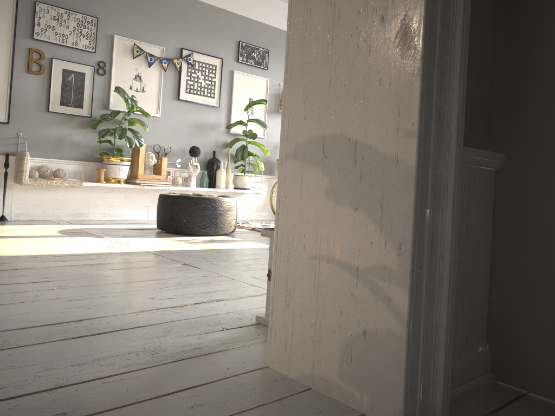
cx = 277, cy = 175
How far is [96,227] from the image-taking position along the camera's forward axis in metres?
4.26

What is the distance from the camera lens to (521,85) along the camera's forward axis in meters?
1.25

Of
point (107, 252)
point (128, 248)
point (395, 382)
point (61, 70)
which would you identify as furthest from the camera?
point (61, 70)

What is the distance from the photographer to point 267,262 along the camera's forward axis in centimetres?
294

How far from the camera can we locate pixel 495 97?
1286 mm

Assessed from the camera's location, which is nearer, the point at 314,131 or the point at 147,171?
the point at 314,131

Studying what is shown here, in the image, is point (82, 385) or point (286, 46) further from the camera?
point (286, 46)

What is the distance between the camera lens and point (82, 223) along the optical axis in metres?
4.50

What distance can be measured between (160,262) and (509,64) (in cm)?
207

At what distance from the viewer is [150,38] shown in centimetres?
534

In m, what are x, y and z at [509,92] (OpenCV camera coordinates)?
(0.62, -0.22, 1.27)

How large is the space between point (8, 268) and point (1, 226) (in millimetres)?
1989

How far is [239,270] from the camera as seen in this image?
263 cm

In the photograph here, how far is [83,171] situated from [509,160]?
14.6ft

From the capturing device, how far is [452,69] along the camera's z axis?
102 cm

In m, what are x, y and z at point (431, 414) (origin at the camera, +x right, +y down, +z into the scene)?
(0.32, 0.50, 1.01)

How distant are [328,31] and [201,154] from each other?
4759mm

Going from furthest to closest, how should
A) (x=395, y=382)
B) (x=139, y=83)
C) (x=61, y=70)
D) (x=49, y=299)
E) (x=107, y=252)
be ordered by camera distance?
(x=139, y=83) → (x=61, y=70) → (x=107, y=252) → (x=49, y=299) → (x=395, y=382)

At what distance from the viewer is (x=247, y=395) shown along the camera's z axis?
109 cm

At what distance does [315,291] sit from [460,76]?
588 millimetres

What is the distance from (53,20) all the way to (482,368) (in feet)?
15.7

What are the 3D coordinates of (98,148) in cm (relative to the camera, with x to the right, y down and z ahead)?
(-186, -28, 499)

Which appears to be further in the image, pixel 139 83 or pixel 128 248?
pixel 139 83
